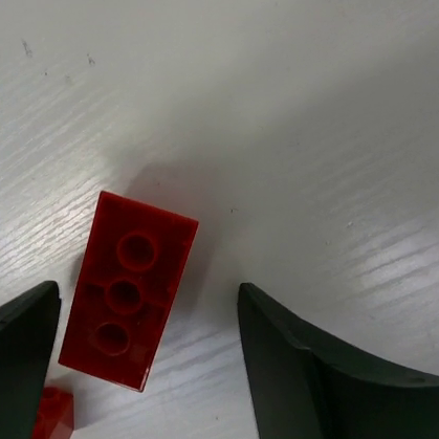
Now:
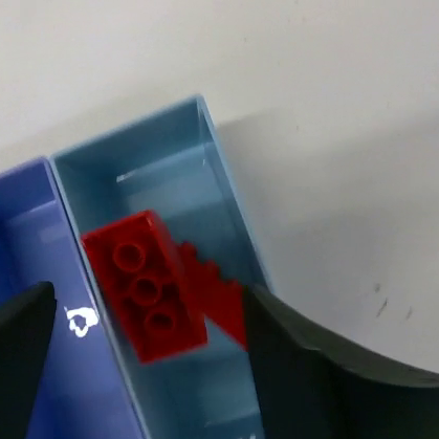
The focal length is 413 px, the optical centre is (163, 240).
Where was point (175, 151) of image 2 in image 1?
out of view
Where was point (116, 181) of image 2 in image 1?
out of view
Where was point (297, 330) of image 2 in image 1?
on the gripper
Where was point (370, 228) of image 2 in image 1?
out of view
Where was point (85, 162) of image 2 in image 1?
out of view
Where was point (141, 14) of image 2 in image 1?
out of view
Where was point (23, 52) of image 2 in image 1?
out of view
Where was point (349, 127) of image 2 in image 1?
out of view
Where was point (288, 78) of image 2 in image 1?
out of view
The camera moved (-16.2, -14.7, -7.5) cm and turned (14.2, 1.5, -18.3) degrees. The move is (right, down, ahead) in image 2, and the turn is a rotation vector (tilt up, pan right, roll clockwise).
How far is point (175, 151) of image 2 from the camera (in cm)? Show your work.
In image 1: out of view, so can't triangulate
Estimated depth ≈ 24.1 cm
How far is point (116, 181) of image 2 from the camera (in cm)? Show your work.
In image 1: out of view, so can't triangulate
Estimated depth ≈ 25.3 cm
